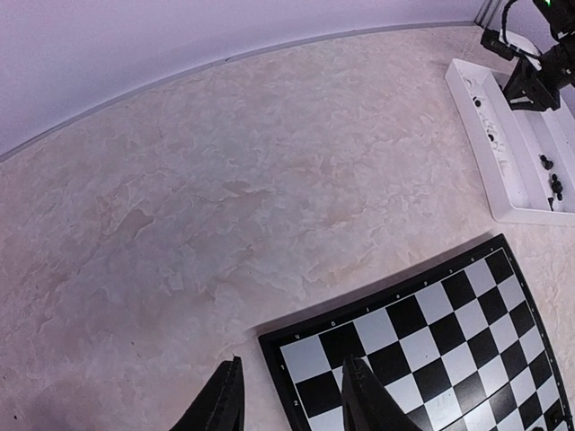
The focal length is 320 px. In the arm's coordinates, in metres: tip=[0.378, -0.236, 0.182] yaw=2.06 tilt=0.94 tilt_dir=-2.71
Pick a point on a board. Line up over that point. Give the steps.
Board: pixel (452, 338)
Spot straight below the gripper: (278, 370)
Offset right in the image ≈ 0.157 m
Offset up in the image ≈ 0.014 m
Image right, in the arm's axes = (cos(yaw), sin(yaw)) = (cos(2.06), sin(2.06)) = (-0.470, 0.883)
Image up, in the arm's axes = (-sin(yaw), cos(yaw)) = (-0.883, -0.470)
Move = offset right × image right + offset up × image up = 0.157 × (-0.470, 0.883) + 0.014 × (-0.883, -0.470) = (-0.086, 0.132) m
New position = tip + move = (0.378, -0.236) + (-0.086, 0.132) = (0.292, -0.104) m
Length of the move = √((-0.086)² + 0.132²) = 0.158 m
Lined up before moving (within 0.02 m)? 0.158 ≥ 0.02, so no
